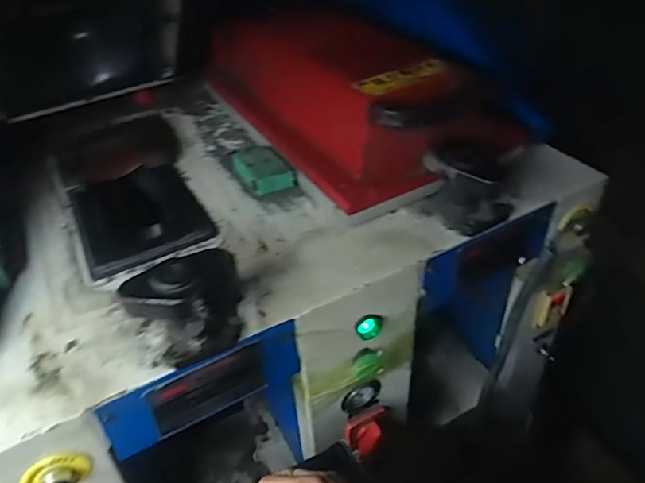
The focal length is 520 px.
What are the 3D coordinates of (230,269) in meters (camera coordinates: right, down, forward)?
(-0.091, 0.027, 0.512)

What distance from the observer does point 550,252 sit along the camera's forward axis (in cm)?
71.0

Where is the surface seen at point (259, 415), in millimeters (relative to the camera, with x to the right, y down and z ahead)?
(-105, 286, 882)

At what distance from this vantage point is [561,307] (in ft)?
2.69

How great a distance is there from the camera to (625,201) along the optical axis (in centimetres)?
134.7

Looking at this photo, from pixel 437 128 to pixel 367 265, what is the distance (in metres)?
0.20

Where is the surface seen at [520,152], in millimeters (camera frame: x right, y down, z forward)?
(258, -117, 694)

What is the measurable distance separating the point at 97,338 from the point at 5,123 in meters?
0.46

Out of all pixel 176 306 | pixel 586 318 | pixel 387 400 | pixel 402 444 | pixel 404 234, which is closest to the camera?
pixel 176 306

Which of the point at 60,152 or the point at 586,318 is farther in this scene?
the point at 586,318

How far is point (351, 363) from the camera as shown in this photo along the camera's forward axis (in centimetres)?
63.4

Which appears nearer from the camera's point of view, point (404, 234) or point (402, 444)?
point (404, 234)

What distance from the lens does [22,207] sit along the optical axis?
2.216 feet

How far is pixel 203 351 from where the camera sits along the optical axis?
1.627 feet

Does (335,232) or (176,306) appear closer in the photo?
(176,306)

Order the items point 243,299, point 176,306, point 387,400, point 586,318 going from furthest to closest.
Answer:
point 586,318
point 387,400
point 243,299
point 176,306

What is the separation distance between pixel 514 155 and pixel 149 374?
51.6cm

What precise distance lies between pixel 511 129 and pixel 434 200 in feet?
0.49

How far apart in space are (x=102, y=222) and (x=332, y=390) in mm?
359

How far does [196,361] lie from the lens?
1.632 ft

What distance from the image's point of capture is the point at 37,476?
47.6 centimetres

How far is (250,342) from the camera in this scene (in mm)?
528

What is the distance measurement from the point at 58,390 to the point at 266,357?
0.654 ft
